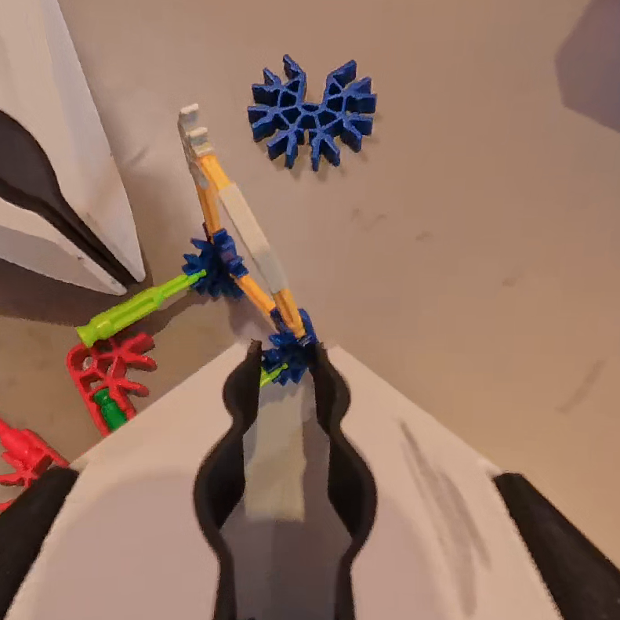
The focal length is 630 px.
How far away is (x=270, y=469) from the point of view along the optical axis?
6.42 inches

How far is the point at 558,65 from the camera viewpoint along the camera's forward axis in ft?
0.68

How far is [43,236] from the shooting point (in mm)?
144

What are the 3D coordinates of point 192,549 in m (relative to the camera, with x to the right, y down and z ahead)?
(-0.015, 0.032, 0.077)

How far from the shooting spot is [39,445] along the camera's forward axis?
163mm

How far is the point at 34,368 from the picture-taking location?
0.18 m

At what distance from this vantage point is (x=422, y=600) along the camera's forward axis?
0.07 m

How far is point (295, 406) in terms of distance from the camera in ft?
0.56

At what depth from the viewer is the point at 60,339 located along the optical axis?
18.1cm

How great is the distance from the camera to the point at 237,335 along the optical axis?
17.9cm
